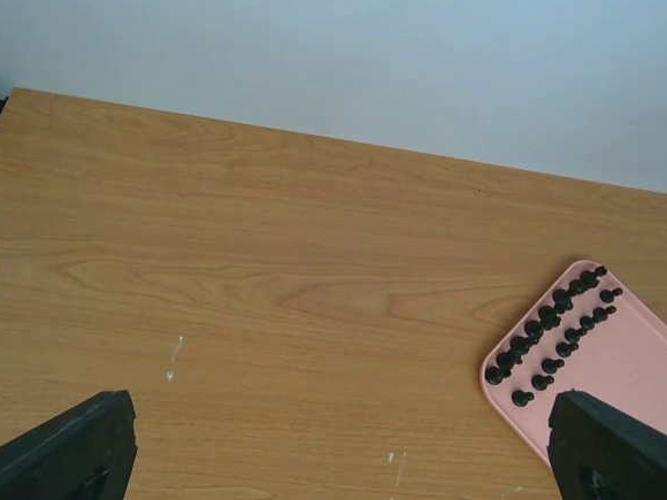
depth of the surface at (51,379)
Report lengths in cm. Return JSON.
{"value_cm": 37.3}
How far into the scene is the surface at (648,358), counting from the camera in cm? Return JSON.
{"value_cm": 47.6}
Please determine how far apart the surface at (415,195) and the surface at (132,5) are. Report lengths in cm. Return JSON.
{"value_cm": 33.2}
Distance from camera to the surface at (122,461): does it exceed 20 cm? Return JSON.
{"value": false}
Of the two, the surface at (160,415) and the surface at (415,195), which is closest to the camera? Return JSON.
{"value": "surface at (160,415)"}
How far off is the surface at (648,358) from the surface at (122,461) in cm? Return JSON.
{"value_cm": 55.0}
